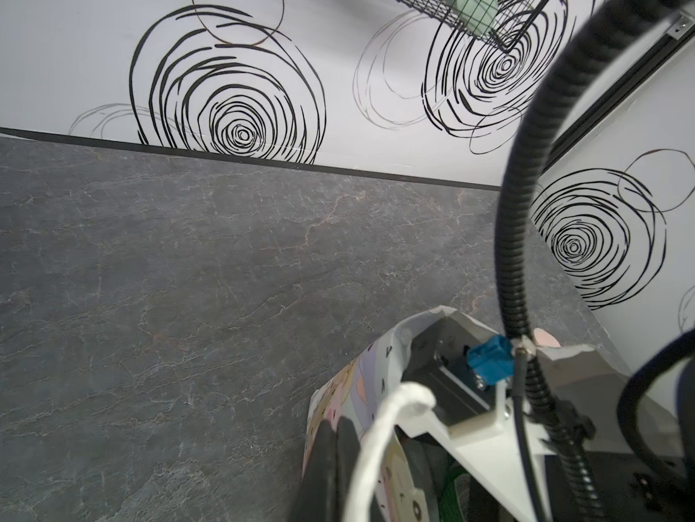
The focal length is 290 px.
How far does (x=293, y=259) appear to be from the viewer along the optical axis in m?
0.445

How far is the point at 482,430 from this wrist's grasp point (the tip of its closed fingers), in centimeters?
6.7

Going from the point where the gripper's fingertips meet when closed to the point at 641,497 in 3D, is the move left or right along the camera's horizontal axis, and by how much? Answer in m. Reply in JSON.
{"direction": "right", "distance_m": 0.126}

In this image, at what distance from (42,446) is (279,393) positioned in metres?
0.212

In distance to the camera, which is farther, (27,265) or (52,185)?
(52,185)

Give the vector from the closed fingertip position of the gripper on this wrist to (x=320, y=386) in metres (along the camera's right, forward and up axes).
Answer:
(-0.031, 0.269, -0.095)

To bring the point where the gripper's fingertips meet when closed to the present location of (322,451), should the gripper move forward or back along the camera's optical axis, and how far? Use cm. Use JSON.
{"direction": "back", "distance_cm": 1.8}

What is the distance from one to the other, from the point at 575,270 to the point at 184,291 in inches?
34.33

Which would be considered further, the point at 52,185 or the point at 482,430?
the point at 52,185

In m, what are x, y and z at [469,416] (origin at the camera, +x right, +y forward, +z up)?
(0.051, 0.123, -0.061)

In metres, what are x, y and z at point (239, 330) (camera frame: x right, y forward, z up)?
(-0.136, 0.361, -0.082)

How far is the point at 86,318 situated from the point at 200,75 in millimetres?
352

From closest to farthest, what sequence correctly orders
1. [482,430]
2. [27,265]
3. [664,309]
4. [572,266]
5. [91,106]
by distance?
[482,430] → [27,265] → [91,106] → [664,309] → [572,266]

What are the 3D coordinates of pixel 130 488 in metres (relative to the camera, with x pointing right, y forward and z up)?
(-0.197, 0.253, -0.193)

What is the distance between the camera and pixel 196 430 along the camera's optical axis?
0.961 feet

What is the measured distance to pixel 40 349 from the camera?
27.8 centimetres

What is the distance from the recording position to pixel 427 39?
1.607 ft

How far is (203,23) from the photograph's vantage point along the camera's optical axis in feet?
1.288

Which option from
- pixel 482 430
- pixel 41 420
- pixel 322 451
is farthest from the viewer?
pixel 41 420

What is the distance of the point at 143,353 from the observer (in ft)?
1.015

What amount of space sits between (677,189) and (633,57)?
0.266m

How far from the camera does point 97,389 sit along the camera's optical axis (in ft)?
0.915

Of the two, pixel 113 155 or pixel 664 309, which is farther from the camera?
pixel 664 309

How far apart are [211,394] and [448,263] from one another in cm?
45.4

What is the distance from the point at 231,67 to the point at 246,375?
1.372 ft

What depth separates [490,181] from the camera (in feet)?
2.691

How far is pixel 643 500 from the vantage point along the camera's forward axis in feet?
0.402
